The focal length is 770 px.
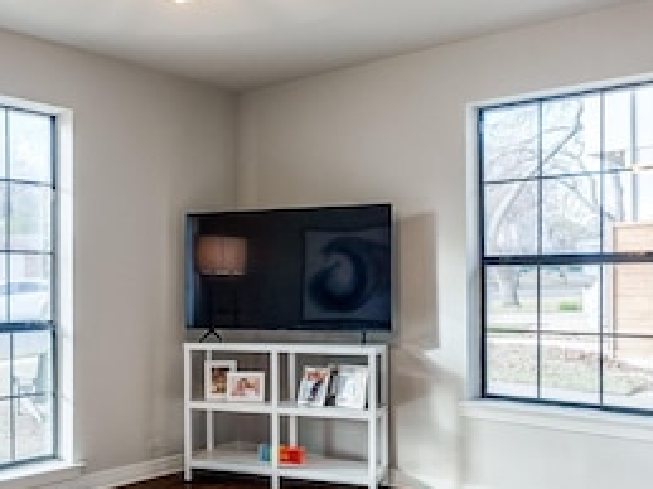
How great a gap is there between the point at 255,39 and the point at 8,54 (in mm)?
1304

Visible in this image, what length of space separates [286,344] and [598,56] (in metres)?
2.31

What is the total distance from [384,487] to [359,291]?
1.15 m

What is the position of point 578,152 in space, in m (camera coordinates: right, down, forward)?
(1.23, -0.45, 4.22)

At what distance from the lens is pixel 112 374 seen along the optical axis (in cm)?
433

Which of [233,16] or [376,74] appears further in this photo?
[376,74]

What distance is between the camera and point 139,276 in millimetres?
4538

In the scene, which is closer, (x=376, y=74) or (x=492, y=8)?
(x=492, y=8)

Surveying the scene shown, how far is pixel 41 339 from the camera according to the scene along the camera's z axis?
410 centimetres

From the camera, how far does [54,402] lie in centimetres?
413

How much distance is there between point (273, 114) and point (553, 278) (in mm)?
2040

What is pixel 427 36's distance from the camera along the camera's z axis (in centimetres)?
432

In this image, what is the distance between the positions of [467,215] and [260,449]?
6.02 feet

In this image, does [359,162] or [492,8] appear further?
[359,162]

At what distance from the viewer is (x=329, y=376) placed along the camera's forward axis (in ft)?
14.9

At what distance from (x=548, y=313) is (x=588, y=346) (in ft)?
0.84

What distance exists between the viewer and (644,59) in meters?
3.93

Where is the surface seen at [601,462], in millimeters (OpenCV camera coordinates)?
(1290, 1060, 3938)

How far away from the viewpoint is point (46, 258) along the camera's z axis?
417 centimetres

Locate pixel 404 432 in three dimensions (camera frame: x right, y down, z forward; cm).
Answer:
(42, 108, 451)

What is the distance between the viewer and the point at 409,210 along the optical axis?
457cm
